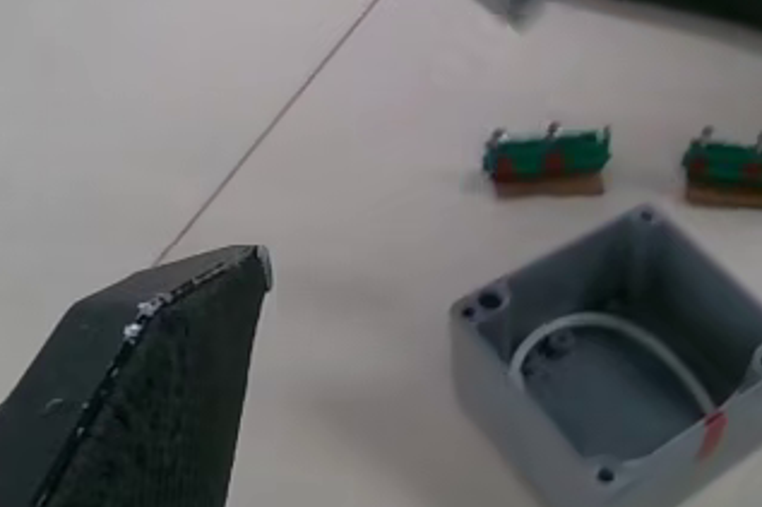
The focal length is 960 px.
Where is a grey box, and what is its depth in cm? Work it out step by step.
Position in the image: (599, 428)
Opposite edges: (501, 451), (737, 282)
Size in the image = √((737 - 501)² + (451 - 282)²) = 290 px
Real size ≈ 8.5 cm
Distance from the camera = focal length × real size / size in the image = 960 × 8.5 / 290 = 28.1 cm
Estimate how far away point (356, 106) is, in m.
0.396
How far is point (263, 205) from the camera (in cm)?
35.6
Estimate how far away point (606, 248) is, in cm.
30.7
